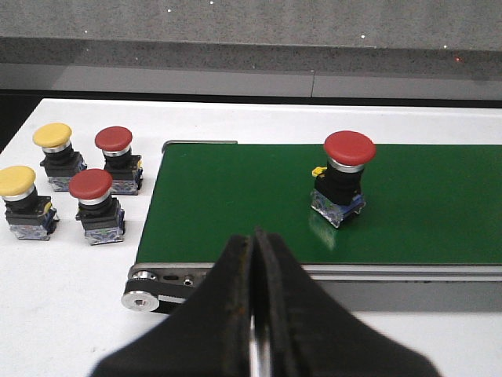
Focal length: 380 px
Query: A person facing toward the camera: which side of the yellow button at 51,135 is the red button at 351,148 on for them, left or right?
Result: Left
Query: Counting items across the picture from one side, which side, left or right, should you count from for the yellow button at 51,135 to be counted after the red button at 351,148?
Result: Right
